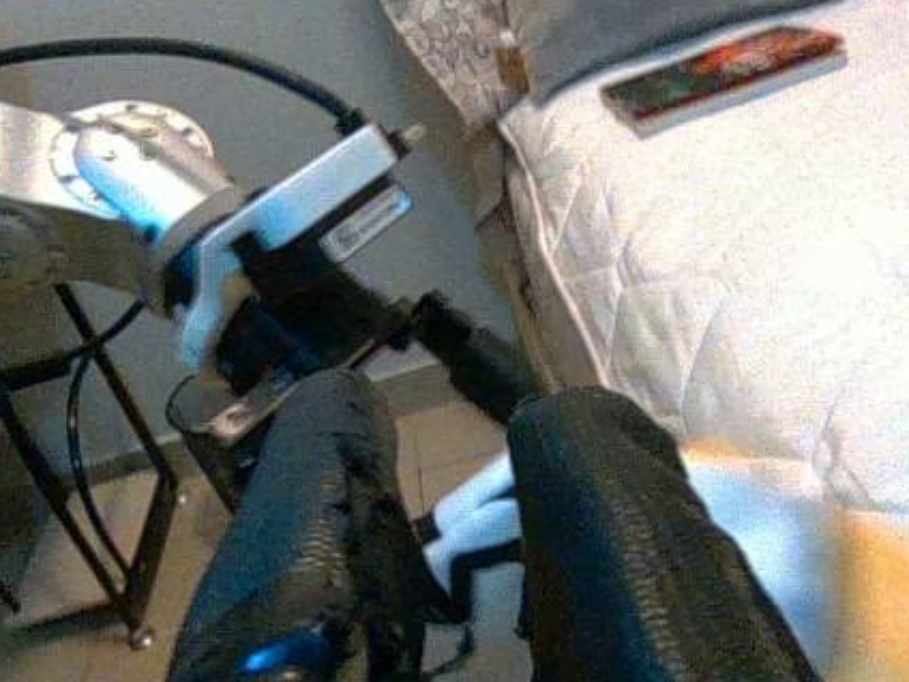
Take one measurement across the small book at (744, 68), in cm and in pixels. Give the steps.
Physical size ~ 20.9 cm
Opposite edges: (618, 113), (838, 36)
Size in pixels = sqrt((838 - 618)**2 + (113 - 36)**2) = 233 px
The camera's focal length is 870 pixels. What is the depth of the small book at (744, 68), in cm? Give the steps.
Depth = focal length * physical size / size in pixels = 870 * 20.9 / 233 = 78.0 cm
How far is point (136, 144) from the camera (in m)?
0.294
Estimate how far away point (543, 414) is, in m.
0.087
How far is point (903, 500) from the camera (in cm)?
39.8
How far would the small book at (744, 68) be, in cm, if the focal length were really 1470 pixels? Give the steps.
Depth = focal length * physical size / size in pixels = 1470 * 20.9 / 233 = 131.9 cm
